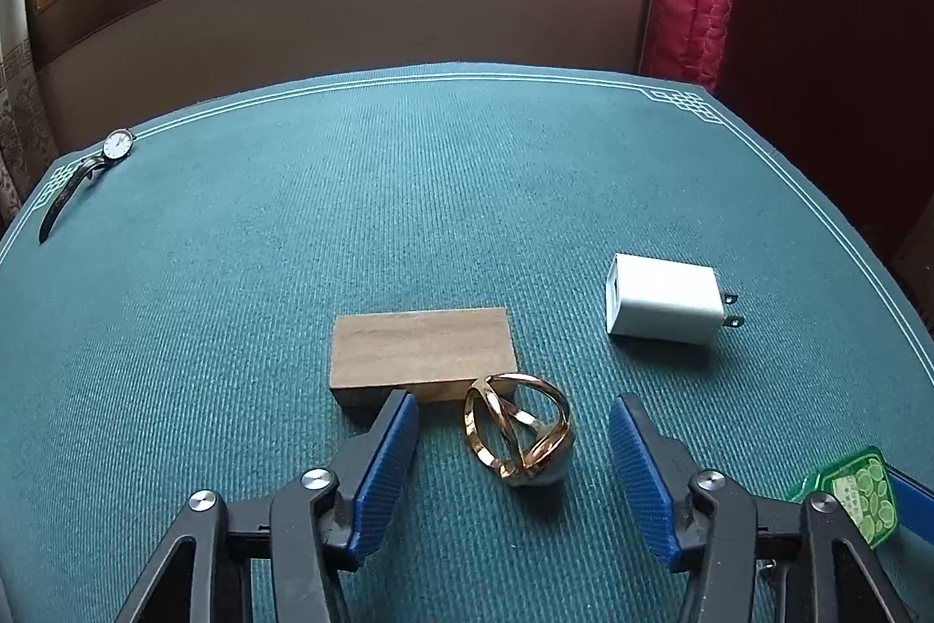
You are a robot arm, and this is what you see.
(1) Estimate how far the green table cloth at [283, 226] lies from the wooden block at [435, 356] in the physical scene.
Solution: Roughly 112 millimeters in a straight line.
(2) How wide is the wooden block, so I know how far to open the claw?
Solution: roughly 29 millimeters
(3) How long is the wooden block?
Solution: Around 58 millimeters long.
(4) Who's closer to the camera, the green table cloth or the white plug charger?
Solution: The white plug charger, it seems.
